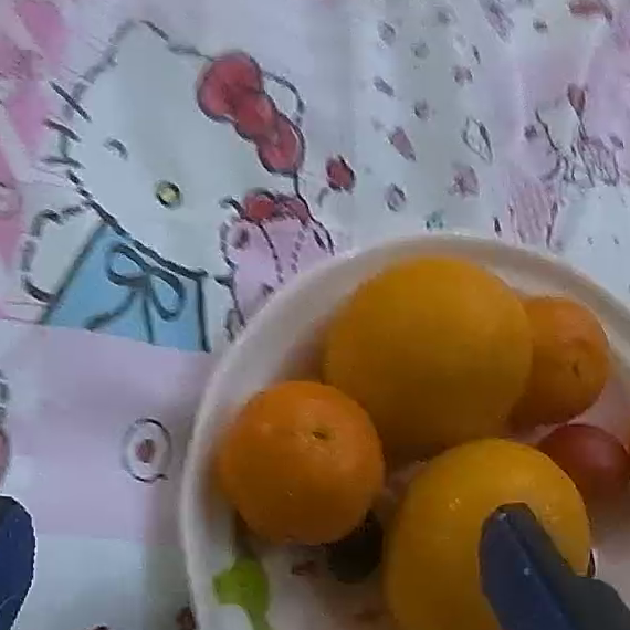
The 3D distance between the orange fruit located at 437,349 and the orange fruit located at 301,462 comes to two inches.
